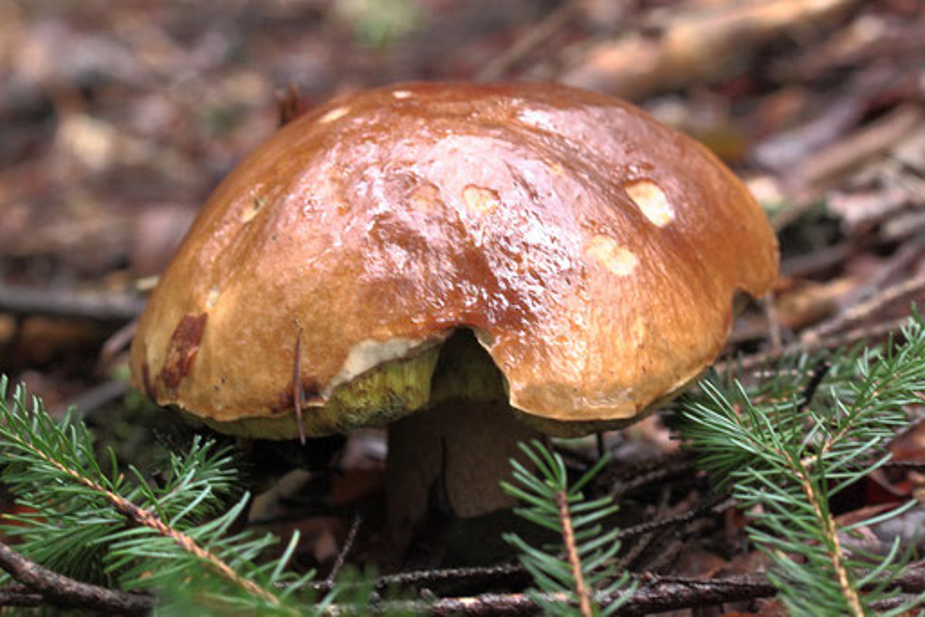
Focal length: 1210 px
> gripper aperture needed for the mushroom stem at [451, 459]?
2.6cm
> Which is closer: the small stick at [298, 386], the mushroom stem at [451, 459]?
The small stick
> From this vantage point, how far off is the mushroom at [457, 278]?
21.6cm
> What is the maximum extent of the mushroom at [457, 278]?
11.8cm
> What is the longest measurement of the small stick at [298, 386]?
2.0cm
